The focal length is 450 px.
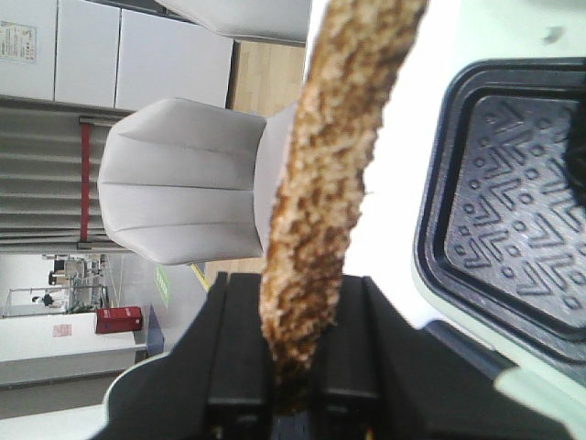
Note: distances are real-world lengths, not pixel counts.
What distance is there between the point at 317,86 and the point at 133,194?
1.362 m

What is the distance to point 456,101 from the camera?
0.257m

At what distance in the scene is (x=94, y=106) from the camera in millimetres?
2677

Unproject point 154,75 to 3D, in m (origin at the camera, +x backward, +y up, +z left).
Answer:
(-2.699, 0.740, 0.834)

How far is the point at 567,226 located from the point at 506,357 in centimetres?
6.9

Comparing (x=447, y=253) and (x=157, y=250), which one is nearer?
(x=447, y=253)

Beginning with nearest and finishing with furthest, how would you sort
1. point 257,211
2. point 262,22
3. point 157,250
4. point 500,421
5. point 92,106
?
1. point 500,421
2. point 262,22
3. point 157,250
4. point 257,211
5. point 92,106

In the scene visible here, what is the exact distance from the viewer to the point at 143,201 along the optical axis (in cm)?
134.3

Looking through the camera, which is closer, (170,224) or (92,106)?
(170,224)

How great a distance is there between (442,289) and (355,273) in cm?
15.9

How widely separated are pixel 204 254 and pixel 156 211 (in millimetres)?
200

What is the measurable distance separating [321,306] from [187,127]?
1269mm

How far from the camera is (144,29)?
2593 mm

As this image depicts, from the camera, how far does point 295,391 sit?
3.61 inches

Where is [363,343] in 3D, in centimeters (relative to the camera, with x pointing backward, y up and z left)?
(-8.9, -2.8, -1.4)

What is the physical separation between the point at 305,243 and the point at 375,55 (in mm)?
35

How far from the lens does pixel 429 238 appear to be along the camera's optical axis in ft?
0.889

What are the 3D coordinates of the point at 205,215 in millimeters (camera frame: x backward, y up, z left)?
(-1369, -50, 269)

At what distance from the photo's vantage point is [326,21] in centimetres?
7.5

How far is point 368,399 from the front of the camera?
78 millimetres

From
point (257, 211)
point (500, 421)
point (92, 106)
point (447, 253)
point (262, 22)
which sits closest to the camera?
point (500, 421)

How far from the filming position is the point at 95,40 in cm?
251.7

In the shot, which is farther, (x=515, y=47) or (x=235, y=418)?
(x=515, y=47)
